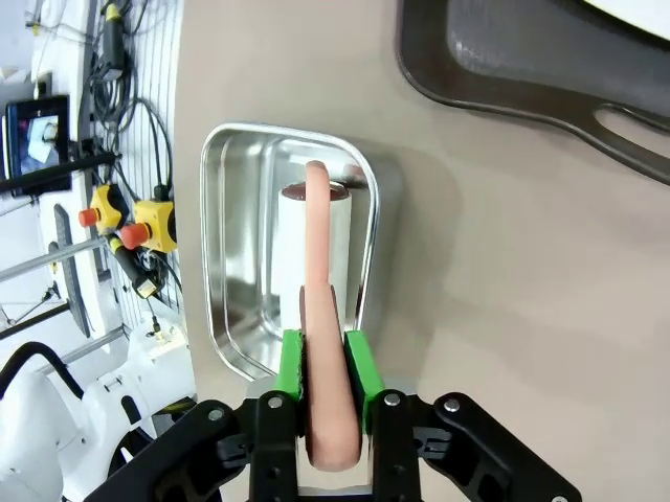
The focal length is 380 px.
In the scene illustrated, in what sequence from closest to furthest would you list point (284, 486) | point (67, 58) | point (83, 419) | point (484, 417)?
point (284, 486), point (484, 417), point (83, 419), point (67, 58)

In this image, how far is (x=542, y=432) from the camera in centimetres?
21.2

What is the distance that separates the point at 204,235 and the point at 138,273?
49.2cm

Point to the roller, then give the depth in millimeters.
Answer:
[288, 251], 218 millimeters

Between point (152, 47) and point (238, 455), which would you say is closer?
point (238, 455)

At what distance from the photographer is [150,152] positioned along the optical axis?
60.1 centimetres

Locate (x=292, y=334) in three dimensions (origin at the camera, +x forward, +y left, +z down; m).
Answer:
(0.139, 0.016, 0.029)

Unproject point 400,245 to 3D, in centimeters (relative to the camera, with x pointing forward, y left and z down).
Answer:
(23.3, -4.0, -0.8)

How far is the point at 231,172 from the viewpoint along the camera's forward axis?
24.7 centimetres

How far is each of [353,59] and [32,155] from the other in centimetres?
92.8

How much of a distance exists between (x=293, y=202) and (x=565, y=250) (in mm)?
152

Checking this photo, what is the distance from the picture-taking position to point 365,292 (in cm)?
19.3

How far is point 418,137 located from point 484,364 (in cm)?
14.6

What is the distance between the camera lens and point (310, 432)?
10.7 cm

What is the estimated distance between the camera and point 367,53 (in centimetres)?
20.6

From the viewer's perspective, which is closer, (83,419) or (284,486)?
(284,486)

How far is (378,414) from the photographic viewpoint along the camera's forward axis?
9.8 cm

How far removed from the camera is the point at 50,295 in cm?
117.6
